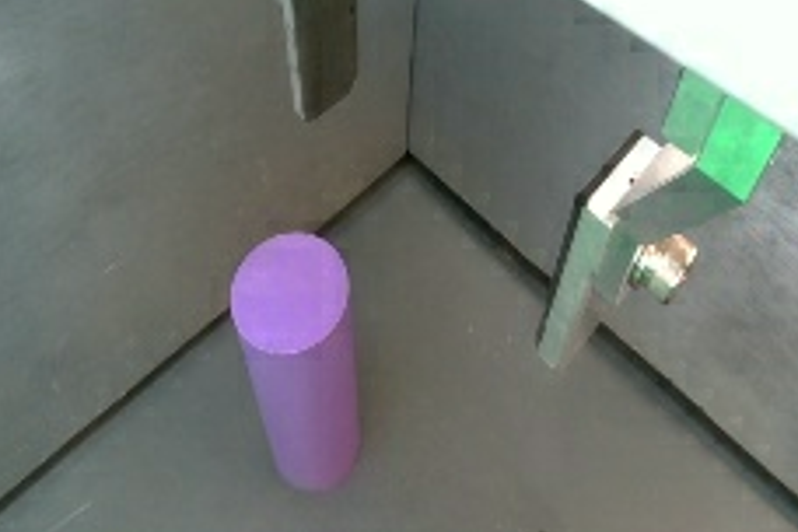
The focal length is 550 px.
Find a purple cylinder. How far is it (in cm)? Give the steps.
Position in the image: (292, 292)
Endpoints: (250, 366), (351, 358)
Apparent size = sqrt((351 - 250)^2 + (366 - 358)^2) = 101 px
Real size: about 4.4 cm
Depth = focal length * real size / apparent size = 550 * 4.4 / 101 = 24.0 cm
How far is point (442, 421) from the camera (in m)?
0.316
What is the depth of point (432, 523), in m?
0.288
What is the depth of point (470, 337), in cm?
34.3
